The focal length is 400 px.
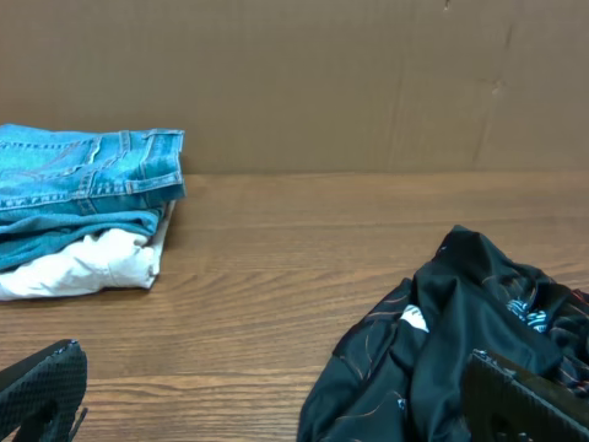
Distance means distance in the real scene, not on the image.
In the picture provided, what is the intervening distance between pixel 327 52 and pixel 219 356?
42.3 cm

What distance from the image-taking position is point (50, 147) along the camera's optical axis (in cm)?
48.5

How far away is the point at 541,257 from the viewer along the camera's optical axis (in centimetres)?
44.6

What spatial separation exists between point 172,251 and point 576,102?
2.057ft

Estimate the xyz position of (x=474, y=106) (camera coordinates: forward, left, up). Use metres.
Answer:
(0.604, -0.268, 0.171)

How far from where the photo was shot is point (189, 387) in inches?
11.10

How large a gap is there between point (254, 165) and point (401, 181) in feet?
0.74

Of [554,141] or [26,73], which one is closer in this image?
[26,73]

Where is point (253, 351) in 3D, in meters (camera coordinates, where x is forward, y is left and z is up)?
(0.314, 0.033, -0.103)

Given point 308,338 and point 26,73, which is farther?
point 26,73

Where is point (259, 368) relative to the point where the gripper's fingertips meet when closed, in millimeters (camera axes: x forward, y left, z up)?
(204, 22, -77)

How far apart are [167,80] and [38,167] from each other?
0.663 feet

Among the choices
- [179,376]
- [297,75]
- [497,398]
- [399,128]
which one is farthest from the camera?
[399,128]

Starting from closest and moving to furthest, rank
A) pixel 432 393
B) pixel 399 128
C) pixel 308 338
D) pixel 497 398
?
pixel 497 398 → pixel 432 393 → pixel 308 338 → pixel 399 128

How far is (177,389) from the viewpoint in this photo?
279mm

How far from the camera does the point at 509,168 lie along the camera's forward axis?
665 millimetres

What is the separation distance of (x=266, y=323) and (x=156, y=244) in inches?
5.68

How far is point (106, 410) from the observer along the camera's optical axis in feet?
0.86

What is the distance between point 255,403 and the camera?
0.899 feet

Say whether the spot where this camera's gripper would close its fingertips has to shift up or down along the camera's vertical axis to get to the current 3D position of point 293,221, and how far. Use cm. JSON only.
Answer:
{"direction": "up", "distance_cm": 3.3}

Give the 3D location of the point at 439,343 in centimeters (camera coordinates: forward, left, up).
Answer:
(28.2, -10.2, -8.6)

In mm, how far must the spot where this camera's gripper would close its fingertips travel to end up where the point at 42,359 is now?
50

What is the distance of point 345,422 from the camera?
0.764 ft

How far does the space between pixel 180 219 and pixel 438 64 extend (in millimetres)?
414

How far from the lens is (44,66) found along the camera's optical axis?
51.8 centimetres

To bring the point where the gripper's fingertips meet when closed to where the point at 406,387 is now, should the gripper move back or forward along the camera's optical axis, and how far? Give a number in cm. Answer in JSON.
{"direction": "forward", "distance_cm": 18.0}

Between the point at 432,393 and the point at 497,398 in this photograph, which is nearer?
the point at 497,398
